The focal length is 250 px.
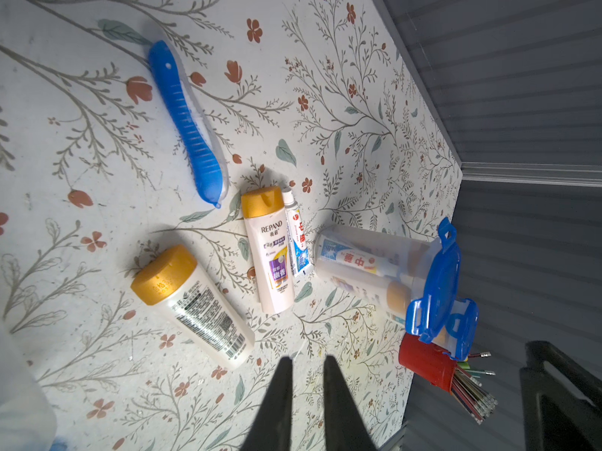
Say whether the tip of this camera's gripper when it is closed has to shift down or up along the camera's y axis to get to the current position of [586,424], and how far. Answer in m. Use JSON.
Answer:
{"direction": "down", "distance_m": 0.054}

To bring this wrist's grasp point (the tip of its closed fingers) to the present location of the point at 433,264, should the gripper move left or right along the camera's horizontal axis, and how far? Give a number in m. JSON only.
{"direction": "right", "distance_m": 0.108}

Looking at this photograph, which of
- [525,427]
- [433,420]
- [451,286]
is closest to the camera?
[525,427]

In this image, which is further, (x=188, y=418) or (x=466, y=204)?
(x=466, y=204)

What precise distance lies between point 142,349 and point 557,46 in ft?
1.955

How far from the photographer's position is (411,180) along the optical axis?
48.7 cm

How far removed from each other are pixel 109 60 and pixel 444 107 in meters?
0.601

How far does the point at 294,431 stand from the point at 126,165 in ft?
1.223

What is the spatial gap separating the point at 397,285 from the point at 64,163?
0.259 m

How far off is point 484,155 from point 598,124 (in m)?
0.243

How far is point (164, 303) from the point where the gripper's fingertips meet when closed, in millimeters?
128

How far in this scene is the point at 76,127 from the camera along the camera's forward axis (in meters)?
0.149

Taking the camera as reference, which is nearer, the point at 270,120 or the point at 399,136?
the point at 270,120

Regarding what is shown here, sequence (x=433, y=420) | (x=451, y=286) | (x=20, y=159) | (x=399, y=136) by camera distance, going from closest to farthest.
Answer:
(x=20, y=159)
(x=451, y=286)
(x=399, y=136)
(x=433, y=420)

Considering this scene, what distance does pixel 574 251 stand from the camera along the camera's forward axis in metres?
0.588

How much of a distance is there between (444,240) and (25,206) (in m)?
0.278

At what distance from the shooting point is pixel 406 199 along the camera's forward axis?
0.484 meters

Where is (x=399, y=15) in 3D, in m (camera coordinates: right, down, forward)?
(0.149, -0.296, 0.379)

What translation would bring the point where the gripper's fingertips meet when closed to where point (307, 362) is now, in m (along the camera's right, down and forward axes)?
(0.008, 0.128, 0.254)

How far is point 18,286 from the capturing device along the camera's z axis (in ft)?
0.471

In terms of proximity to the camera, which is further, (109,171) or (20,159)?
(109,171)

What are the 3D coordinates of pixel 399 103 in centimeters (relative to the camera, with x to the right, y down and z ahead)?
(15.7, -18.3, 40.2)

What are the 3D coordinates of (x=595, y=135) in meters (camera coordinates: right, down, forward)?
(0.569, -0.162, 0.478)

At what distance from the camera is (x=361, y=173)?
0.362m

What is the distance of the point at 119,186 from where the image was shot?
0.552ft

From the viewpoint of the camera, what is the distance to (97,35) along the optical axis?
149 mm

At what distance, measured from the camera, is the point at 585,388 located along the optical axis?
15.9 centimetres
